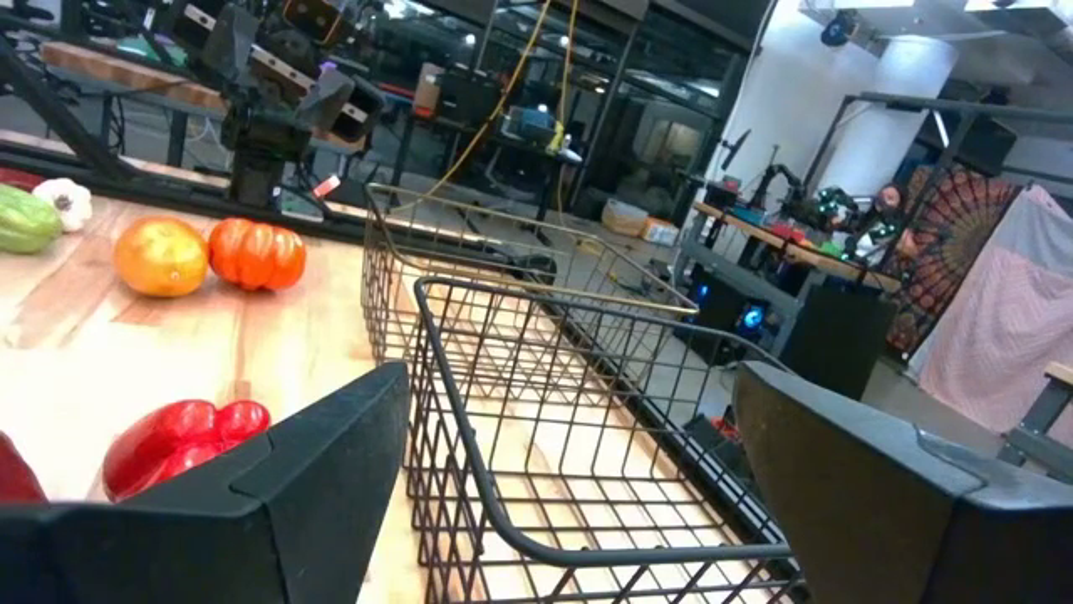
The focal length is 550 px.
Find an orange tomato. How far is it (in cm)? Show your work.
Position in the image: (161, 250)
Opposite edges: (160, 217), (160, 296)
Apparent span = 296 - 217 = 79 px
Physical span ≈ 6.6 cm
Depth = focal length × physical span / apparent span = 550 × 6.6 / 79 = 45.9 cm
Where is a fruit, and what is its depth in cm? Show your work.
Position in the image: (31, 227)
Opposite edges: (31, 195), (31, 252)
Apparent span = 252 - 195 = 57 px
Physical span ≈ 4.7 cm
Depth = focal length × physical span / apparent span = 550 × 4.7 / 57 = 45.4 cm
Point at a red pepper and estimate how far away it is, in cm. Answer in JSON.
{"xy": [188, 430], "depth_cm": 22.7}
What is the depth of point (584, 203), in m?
5.26
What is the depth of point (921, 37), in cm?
499.6
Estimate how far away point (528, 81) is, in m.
4.64
